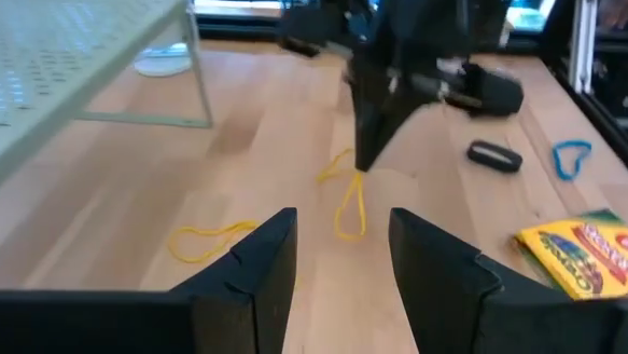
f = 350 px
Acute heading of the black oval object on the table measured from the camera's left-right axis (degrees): 38 deg
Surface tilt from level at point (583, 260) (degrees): 1 deg
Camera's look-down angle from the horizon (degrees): 45 deg
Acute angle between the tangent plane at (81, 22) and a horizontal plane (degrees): 1 deg
